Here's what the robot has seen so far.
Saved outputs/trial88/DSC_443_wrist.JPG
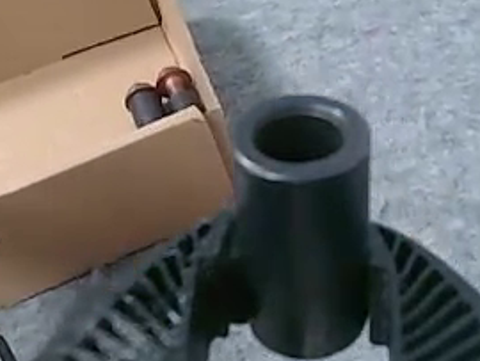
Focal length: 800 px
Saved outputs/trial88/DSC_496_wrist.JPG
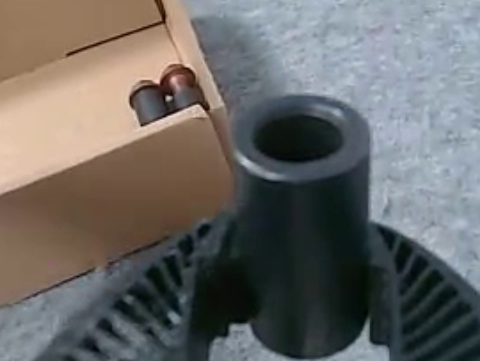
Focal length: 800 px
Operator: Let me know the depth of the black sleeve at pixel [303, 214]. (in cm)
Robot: 11.3 cm
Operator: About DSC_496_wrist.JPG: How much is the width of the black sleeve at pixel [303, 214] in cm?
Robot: 2.0 cm
